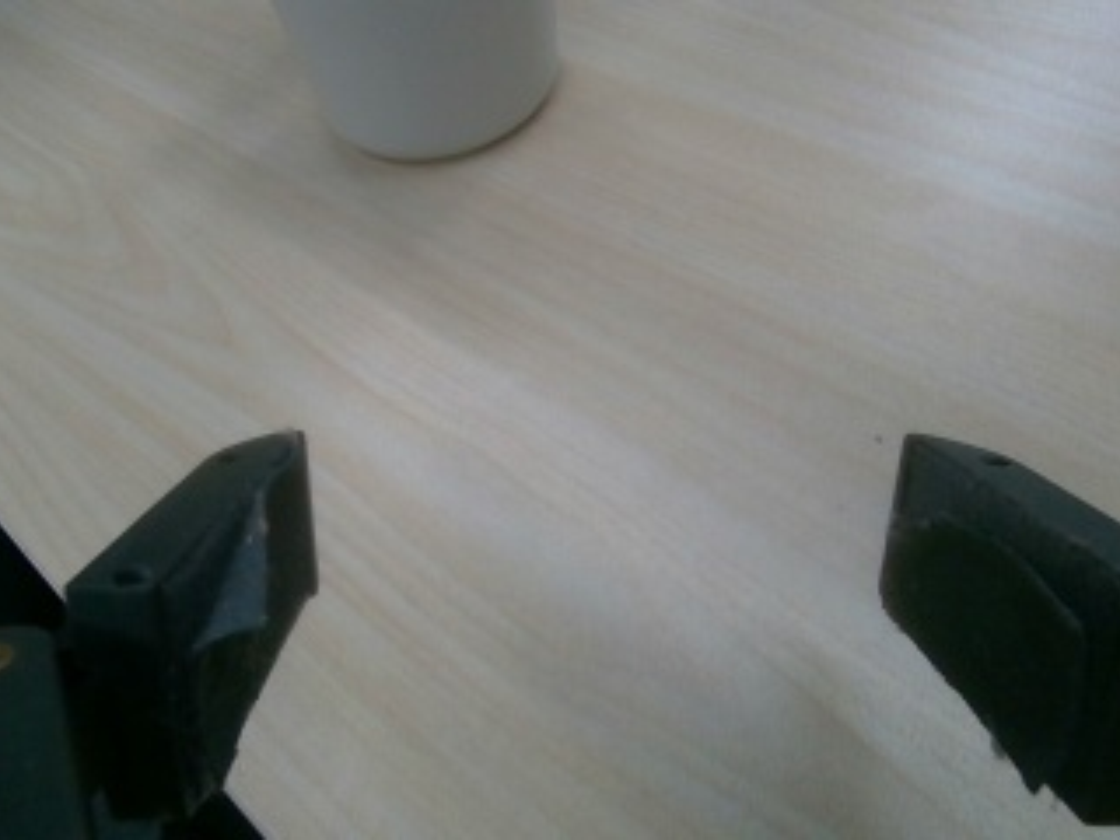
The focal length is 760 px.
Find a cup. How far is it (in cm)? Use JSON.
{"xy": [421, 68], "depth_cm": 18.2}
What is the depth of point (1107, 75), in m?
0.188
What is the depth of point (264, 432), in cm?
16.9
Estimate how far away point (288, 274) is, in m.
0.194
